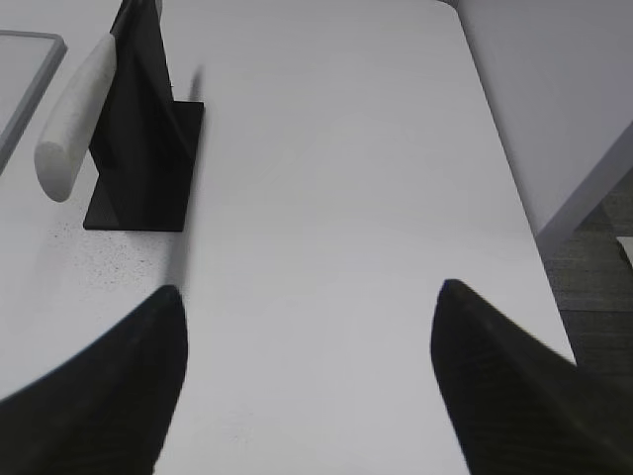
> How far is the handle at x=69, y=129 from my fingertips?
about 20.4 centimeters
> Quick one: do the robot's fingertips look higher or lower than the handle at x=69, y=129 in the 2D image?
lower
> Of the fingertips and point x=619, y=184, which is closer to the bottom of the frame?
the fingertips
